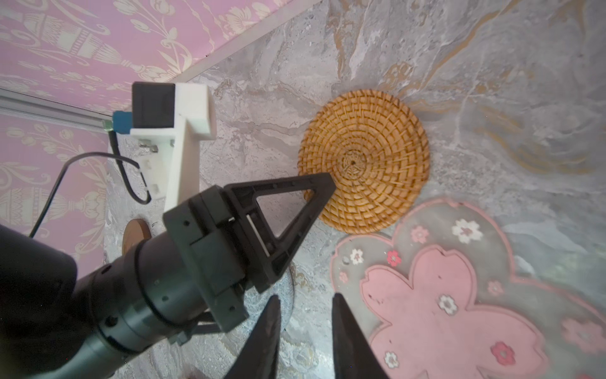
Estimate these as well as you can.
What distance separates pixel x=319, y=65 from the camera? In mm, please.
200 millimetres
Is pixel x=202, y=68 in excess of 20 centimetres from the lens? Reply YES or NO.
YES
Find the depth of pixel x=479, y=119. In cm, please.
13.3 centimetres
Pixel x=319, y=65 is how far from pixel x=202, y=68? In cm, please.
21.5 centimetres
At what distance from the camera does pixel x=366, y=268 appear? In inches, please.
6.6 inches
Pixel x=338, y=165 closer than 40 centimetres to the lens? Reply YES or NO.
YES
